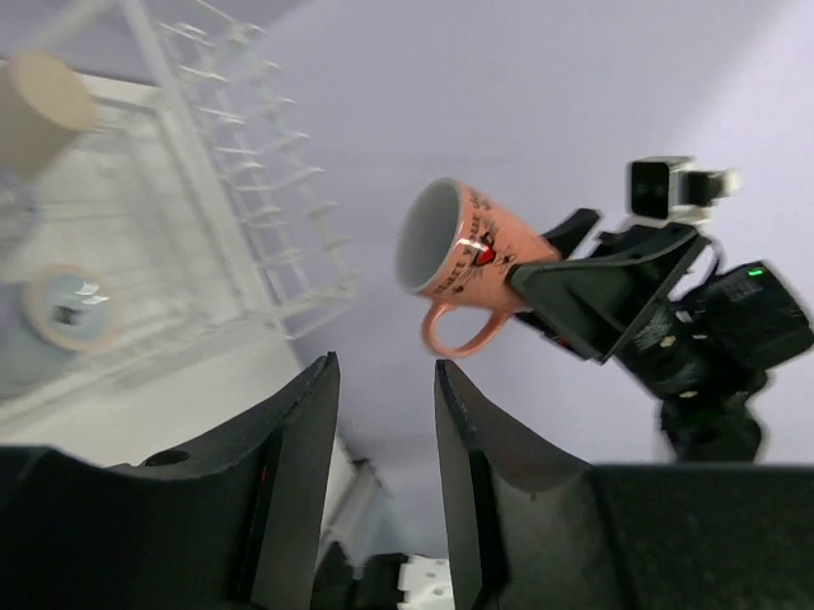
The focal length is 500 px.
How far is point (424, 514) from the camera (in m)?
0.93
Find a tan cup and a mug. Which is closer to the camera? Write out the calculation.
Tan cup: pixel (462, 242), depth ~ 25.3 cm
Mug: pixel (60, 318), depth ~ 34.5 cm
Compare the depths: 25.3 < 34.5
Closer: tan cup
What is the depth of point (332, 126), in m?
0.74
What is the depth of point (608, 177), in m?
0.68
